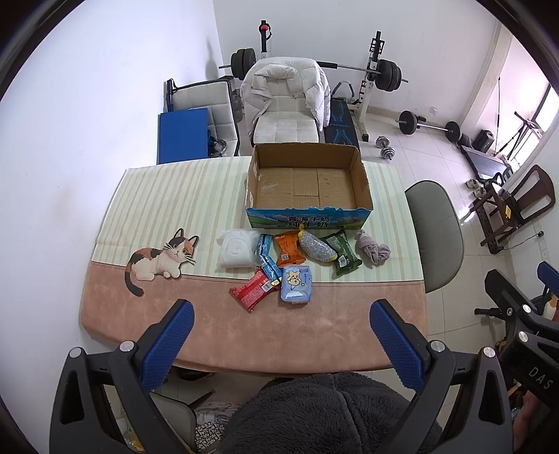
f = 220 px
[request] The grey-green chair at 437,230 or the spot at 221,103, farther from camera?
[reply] the spot at 221,103
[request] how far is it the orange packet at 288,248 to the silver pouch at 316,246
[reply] approx. 7.2 cm
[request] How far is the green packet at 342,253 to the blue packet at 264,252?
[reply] approx. 20.4 cm
